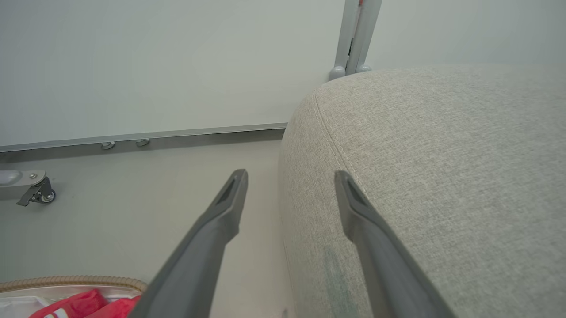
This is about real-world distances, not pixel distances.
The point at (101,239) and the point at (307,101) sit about 53.1cm from each other.
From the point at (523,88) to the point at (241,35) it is 45.8cm.
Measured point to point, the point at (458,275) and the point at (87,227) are 66.1cm apart.
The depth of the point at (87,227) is 47.8cm.
